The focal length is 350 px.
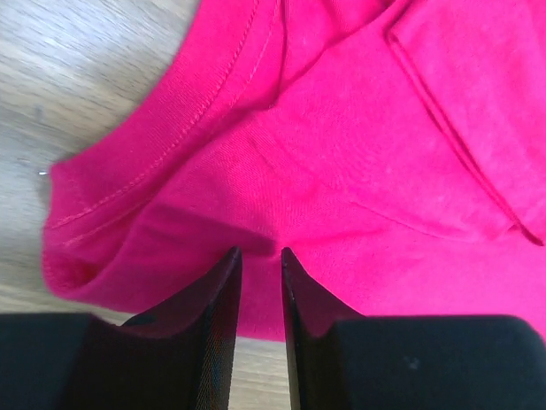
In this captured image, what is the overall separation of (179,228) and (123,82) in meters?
0.06

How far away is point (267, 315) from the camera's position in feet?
0.55

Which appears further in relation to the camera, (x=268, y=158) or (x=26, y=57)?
(x=268, y=158)

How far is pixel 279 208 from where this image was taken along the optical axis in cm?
14.7

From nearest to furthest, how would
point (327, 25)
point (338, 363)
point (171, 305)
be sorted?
point (338, 363) < point (171, 305) < point (327, 25)

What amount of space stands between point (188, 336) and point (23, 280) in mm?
95

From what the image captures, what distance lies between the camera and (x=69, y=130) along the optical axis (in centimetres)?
11.8

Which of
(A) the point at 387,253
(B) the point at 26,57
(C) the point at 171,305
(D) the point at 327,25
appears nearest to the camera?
(C) the point at 171,305

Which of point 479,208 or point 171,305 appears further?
point 479,208

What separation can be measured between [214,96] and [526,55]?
143 millimetres

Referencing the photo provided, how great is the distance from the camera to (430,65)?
0.493 feet

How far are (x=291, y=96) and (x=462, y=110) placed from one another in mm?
87

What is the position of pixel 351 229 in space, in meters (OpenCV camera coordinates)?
(0.038, 0.012, 0.166)

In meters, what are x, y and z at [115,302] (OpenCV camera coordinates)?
(-0.061, 0.038, 0.133)

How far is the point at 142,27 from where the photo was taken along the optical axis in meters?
0.12

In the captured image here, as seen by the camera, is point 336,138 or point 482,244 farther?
point 482,244

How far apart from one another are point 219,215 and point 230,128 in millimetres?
34

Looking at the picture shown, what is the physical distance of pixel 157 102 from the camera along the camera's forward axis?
12.4 cm

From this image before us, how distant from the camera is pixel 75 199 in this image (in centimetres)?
12.0

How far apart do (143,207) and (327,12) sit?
0.335 ft

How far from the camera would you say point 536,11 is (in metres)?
0.15

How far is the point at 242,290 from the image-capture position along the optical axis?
156 mm

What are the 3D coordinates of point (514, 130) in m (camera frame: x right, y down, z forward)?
(0.124, -0.038, 0.176)
